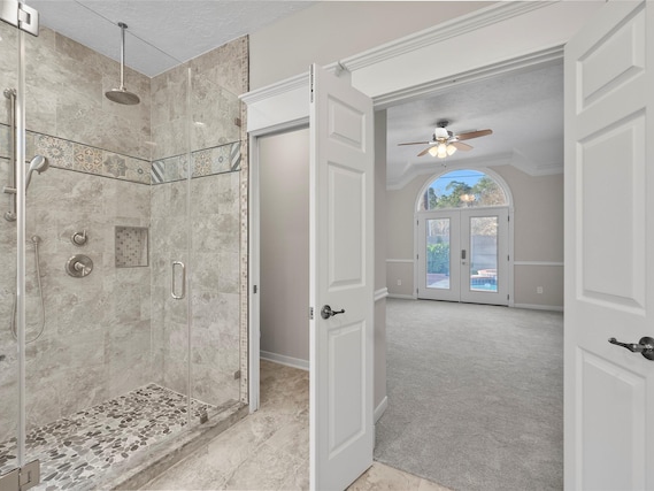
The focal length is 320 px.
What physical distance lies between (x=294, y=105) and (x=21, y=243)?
70.9 inches

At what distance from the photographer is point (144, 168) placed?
9.15 feet

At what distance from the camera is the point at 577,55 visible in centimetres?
137

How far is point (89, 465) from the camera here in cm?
177

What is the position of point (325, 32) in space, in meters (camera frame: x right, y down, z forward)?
(-0.01, -1.38, 2.12)

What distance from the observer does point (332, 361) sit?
1594 millimetres

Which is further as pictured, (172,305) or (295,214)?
(295,214)

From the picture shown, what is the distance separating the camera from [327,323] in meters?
1.56

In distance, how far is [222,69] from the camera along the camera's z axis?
102 inches

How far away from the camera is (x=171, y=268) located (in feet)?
8.73

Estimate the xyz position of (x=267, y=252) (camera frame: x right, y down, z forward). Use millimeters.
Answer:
(-661, 76, 3520)

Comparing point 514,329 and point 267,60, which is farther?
point 514,329

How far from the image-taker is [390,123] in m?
4.67

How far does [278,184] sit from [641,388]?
3.00 meters

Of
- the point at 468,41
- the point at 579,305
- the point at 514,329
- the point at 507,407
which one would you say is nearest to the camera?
the point at 579,305

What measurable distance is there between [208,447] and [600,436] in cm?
199

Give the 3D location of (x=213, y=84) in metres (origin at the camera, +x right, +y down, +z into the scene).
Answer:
(-0.88, -1.24, 2.45)

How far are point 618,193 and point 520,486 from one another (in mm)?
1554

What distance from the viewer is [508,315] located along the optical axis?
589 centimetres

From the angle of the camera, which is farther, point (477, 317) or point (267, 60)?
point (477, 317)

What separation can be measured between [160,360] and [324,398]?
191 centimetres

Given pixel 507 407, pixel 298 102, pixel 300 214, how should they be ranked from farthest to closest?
pixel 300 214
pixel 507 407
pixel 298 102

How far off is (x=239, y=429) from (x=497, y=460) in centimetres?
163
